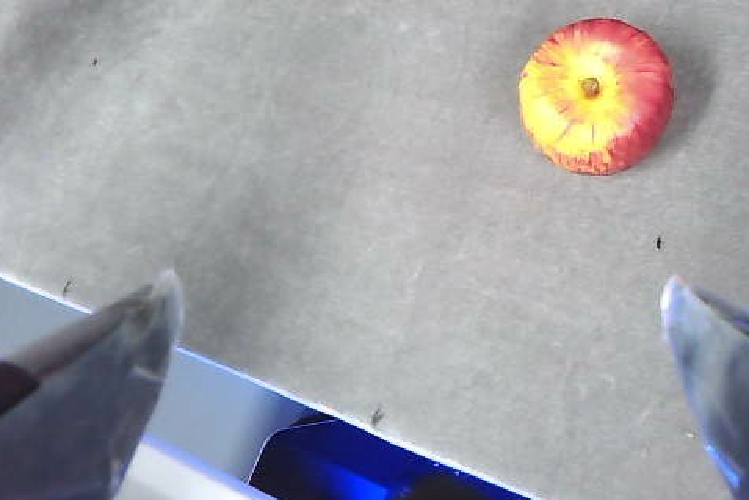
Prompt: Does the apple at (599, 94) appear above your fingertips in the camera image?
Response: yes

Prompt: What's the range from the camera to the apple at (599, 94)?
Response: 31.3 cm

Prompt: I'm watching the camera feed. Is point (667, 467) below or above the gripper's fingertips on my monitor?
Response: below

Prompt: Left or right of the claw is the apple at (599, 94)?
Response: right

